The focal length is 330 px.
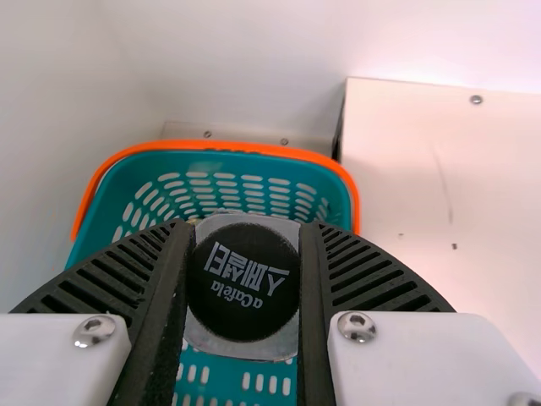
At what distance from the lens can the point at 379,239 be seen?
14.35 inches

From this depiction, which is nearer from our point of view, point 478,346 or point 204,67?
point 478,346

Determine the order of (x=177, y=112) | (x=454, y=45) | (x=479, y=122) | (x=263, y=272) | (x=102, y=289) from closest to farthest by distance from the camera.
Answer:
(x=102, y=289), (x=263, y=272), (x=454, y=45), (x=479, y=122), (x=177, y=112)

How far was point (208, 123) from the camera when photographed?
596mm

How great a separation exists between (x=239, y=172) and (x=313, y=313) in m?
0.33

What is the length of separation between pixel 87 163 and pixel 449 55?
48.7 centimetres

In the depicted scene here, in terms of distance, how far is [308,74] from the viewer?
459 millimetres

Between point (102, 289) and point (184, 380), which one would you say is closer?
point (102, 289)

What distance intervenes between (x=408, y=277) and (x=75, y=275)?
0.09 m

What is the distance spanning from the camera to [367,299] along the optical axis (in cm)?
8.1

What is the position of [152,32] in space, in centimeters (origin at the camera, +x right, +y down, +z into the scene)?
(-15.7, -22.0, 43.5)

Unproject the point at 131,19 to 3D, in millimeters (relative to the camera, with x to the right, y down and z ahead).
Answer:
(-179, -230, 420)

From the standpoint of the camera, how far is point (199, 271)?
0.352 feet

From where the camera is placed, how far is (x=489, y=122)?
41.7cm

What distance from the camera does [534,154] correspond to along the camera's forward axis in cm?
39.7

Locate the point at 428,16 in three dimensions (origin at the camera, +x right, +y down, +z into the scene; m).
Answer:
(0.176, -0.201, 0.362)

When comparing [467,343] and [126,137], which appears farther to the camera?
[126,137]

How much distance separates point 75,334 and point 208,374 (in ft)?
1.43

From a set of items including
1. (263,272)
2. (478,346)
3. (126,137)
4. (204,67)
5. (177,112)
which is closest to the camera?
(478,346)

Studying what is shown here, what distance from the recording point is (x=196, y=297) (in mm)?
107

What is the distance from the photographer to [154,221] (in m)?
0.43

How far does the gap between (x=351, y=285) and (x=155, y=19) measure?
1.462 feet

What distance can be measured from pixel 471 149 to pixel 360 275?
39.2 cm
